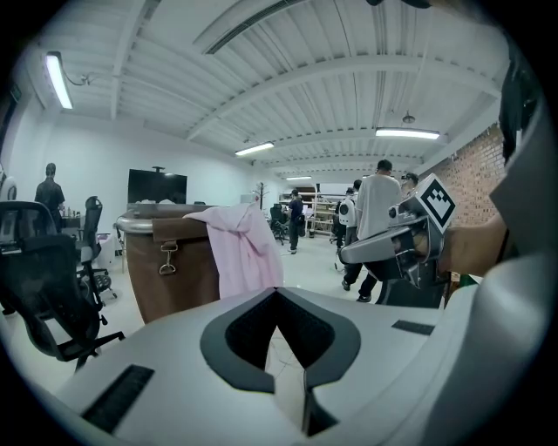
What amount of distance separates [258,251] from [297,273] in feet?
6.96

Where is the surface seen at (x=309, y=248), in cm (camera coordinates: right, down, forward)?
(97.0, 81.4, 362.7)

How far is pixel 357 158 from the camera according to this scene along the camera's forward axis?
11.880ft

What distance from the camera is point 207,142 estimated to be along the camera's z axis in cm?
313.1

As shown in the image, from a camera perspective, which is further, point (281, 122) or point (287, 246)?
point (287, 246)

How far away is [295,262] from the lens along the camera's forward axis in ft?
8.69

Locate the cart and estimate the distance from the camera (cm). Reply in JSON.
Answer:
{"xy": [175, 274], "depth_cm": 21.1}

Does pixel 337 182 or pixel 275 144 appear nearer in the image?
pixel 275 144

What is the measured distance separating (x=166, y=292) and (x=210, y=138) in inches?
155.61

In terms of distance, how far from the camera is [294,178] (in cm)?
512.4

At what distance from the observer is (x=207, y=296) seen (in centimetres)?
25.9

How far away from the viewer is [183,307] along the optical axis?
0.22m

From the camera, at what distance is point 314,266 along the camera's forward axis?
98.63 inches

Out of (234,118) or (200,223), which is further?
(234,118)

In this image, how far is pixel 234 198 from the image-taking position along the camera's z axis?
4.37 metres

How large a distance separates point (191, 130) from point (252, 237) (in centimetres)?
365.9

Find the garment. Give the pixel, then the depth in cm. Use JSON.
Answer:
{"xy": [245, 248], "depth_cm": 27.7}

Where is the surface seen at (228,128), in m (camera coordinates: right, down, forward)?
(-1.100, -2.158, 2.625)

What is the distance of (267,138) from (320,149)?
64.47 inches
